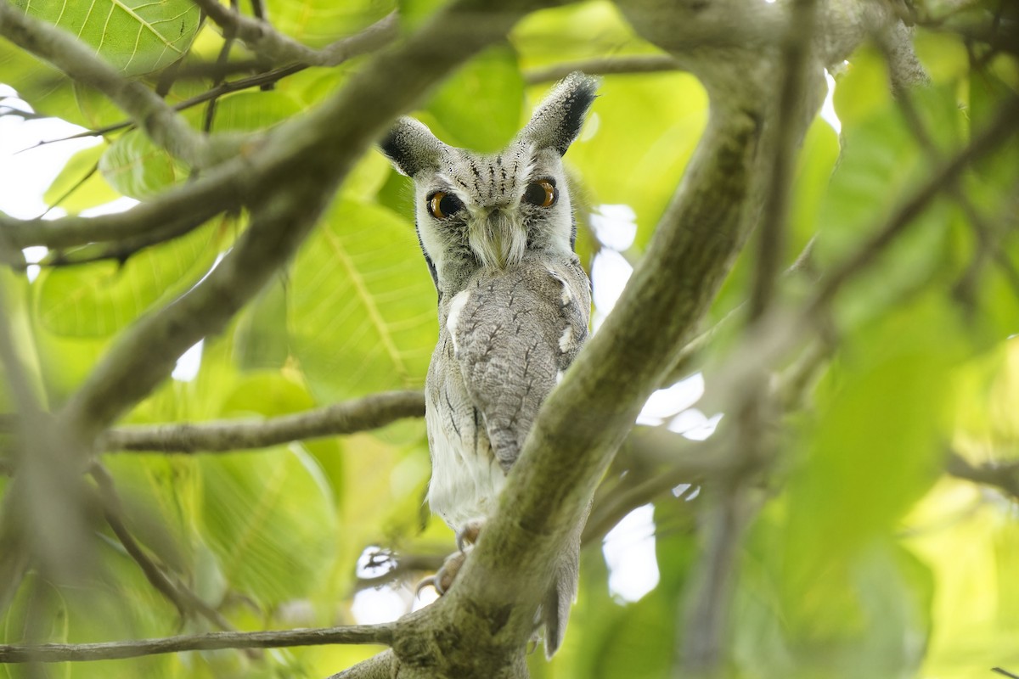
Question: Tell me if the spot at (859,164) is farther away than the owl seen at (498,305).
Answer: no

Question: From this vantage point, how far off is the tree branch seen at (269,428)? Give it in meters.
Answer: 0.58 m

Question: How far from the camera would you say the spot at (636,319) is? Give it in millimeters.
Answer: 364 mm

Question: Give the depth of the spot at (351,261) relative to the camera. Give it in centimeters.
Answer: 59 cm

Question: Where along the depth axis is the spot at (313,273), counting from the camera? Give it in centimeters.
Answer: 59 cm

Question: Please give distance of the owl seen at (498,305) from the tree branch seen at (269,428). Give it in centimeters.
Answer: 11 cm

